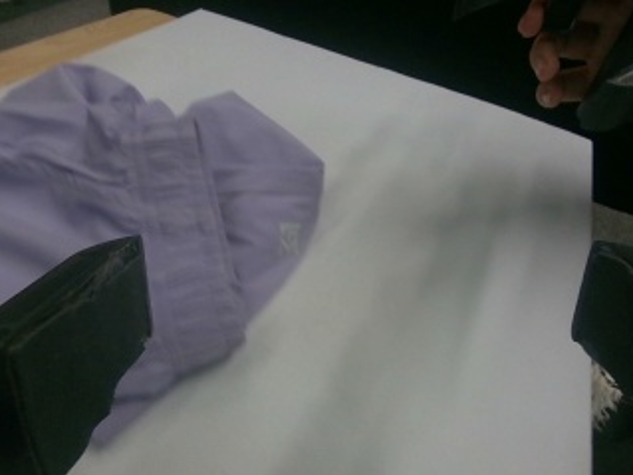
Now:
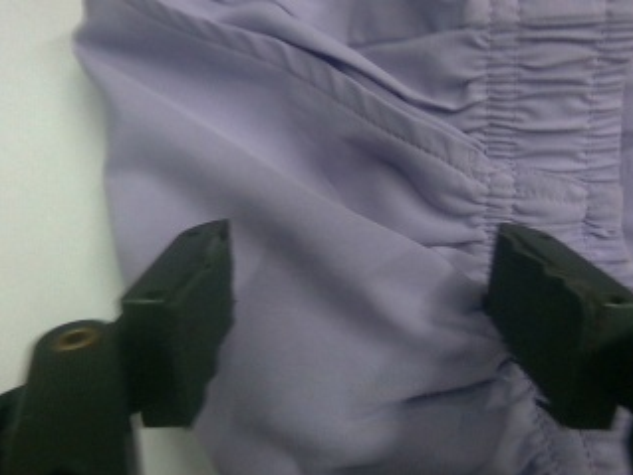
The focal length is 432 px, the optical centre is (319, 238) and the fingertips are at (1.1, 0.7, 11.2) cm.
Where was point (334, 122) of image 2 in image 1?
[68, 197]
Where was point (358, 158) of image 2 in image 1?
[84, 213]
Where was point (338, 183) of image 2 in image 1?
[77, 228]
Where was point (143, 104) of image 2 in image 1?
out of view
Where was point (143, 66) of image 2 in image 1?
out of view
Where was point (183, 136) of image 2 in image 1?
out of view
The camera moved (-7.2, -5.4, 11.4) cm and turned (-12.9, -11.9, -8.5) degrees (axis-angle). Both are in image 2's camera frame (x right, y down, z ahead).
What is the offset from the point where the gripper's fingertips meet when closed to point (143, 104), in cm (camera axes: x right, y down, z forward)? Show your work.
Same point in image 1: out of view, so can't triangulate
Depth by eye: about 13.2 cm
Right of the camera = (x - centre x) * depth / focal length = (143 - 319) * 13.2 / 432 = -5.4 cm
Down from the camera = (y - centre y) * depth / focal length = (104 - 238) * 13.2 / 432 = -4.1 cm
Offset = (right, down, depth) - fingertips = (-5.4, -4.1, 13.2) - (1.1, 0.7, 11.2) = (-6.5, -4.8, 2.0) cm
Between the fingers? no
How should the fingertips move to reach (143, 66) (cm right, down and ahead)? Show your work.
Same point in image 1: out of view, so can't triangulate
Depth by eye: about 14.3 cm
Right of the camera = (x - centre x) * depth / focal length = (143 - 319) * 14.3 / 432 = -5.8 cm
Down from the camera = (y - centre y) * depth / focal length = (66 - 238) * 14.3 / 432 = -5.7 cm
Offset = (right, down, depth) - fingertips = (-5.8, -5.7, 14.3) - (1.1, 0.7, 11.2) = (-6.9, -6.4, 3.1) cm
Between the fingers? no
